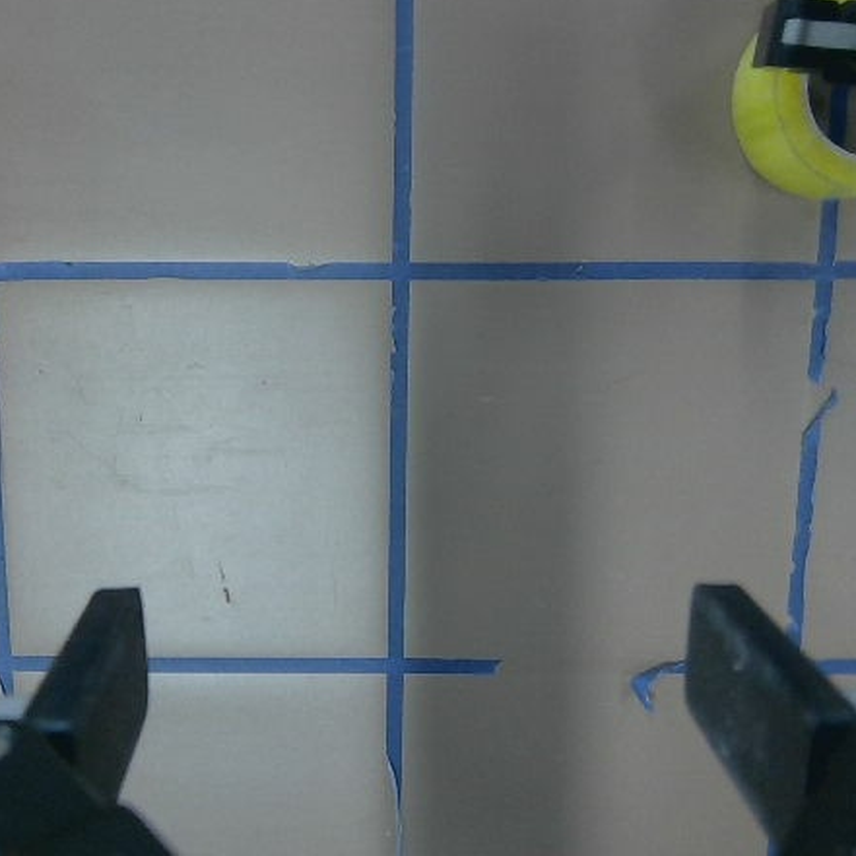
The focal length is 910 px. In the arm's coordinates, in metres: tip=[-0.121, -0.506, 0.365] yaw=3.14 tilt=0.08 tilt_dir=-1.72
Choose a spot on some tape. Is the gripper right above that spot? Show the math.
Tape: pixel (785, 142)
Going straight down, the gripper lands at: (378, 370)
Offset right in the image: about 0.205 m
Offset up in the image: about 0.118 m
Image right, in the arm's axes = (cos(yaw), sin(yaw)) = (cos(3.14), sin(3.14)) = (-1.000, 0.002)
Image up, in the arm's axes = (-sin(yaw), cos(yaw)) = (-0.002, -1.000)
Move = offset right * image right + offset up * image up = 0.205 * (-1.000, 0.002) + 0.118 * (-0.002, -1.000) = (-0.205, -0.118) m
Goal = tip + move = (-0.121, -0.506) + (-0.205, -0.118) = (-0.326, -0.624) m
Length of the move = sqrt((-0.205)^2 + (-0.118)^2) = 0.237 m
Lined up (within 0.02 m)? 0.237 >= 0.02, so no
